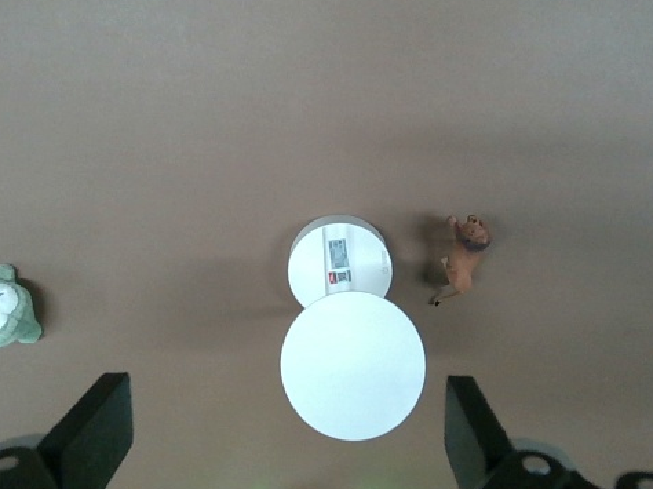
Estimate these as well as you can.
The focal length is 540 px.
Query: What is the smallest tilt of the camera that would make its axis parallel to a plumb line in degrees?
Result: 18
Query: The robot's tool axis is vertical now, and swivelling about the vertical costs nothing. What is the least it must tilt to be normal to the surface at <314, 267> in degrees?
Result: 9
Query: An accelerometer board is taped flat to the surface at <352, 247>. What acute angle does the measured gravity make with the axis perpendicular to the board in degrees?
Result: 15
